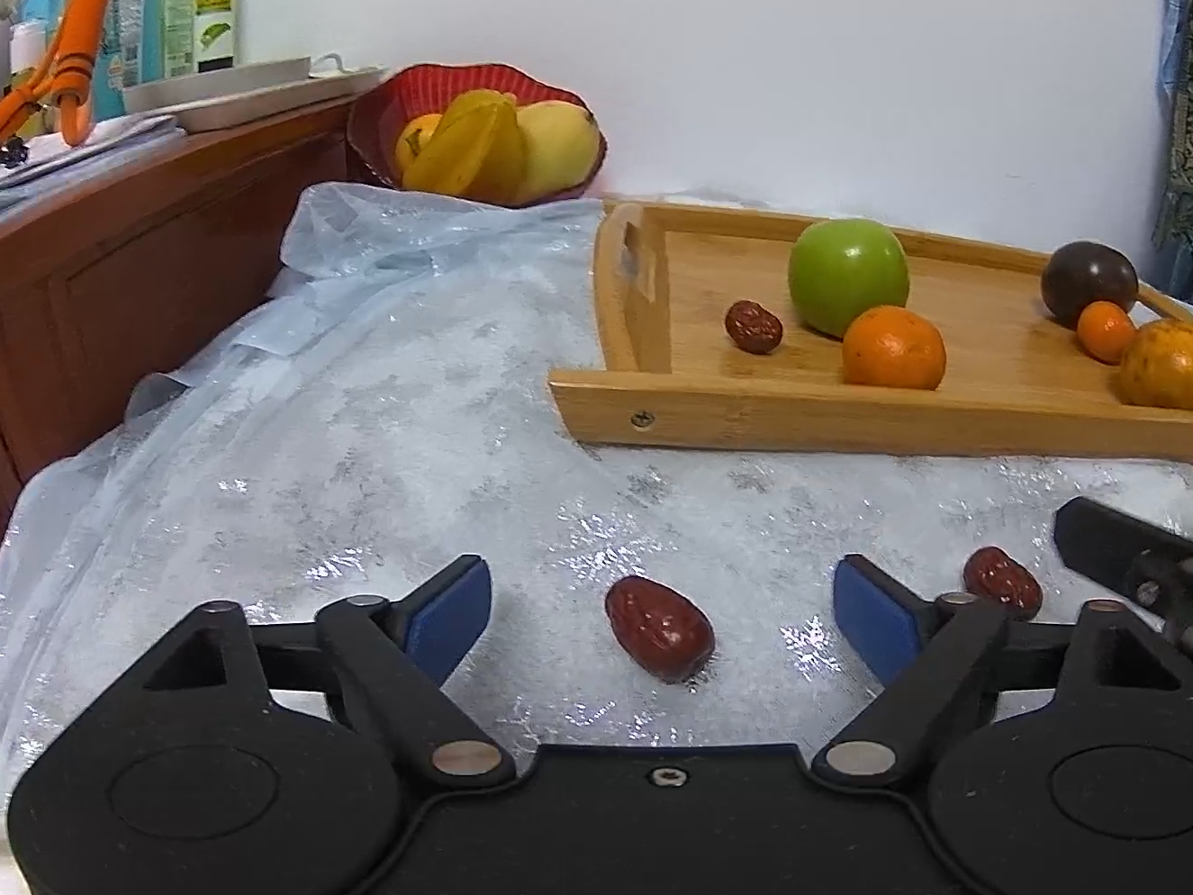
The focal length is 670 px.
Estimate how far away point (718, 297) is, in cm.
34.8
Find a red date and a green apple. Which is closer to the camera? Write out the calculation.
Red date: pixel (660, 628), depth: about 15.7 cm
Green apple: pixel (847, 275), depth: about 29.0 cm
Comparison: 15.7 < 29.0
Closer to the camera: red date
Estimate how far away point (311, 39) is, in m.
0.583
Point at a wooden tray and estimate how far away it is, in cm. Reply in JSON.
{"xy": [924, 414], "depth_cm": 23.1}
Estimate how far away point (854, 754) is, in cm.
6.0
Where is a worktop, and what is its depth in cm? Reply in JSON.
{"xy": [356, 464], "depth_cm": 22.7}
